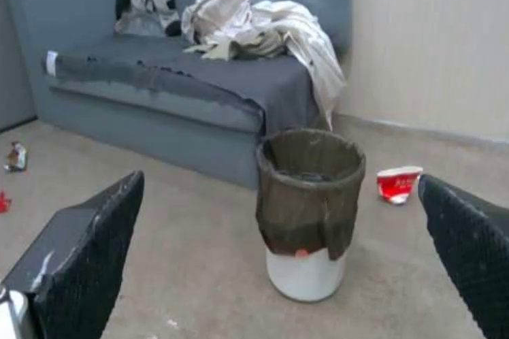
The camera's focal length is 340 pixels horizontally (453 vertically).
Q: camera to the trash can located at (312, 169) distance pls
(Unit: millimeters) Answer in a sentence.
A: In this image, the depth of the trash can located at (312, 169) is roughly 896 millimeters.
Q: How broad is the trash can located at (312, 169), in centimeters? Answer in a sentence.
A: In reality, the trash can located at (312, 169) is 22.3 centimeters wide.
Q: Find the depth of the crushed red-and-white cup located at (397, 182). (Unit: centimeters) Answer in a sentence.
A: The estimated depth of the crushed red-and-white cup located at (397, 182) from the camera is 109.8 centimeters.
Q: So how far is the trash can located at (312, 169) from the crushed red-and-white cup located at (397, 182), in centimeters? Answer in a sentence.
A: The 3D distance between the trash can located at (312, 169) and the crushed red-and-white cup located at (397, 182) comes to 37.9 centimeters.
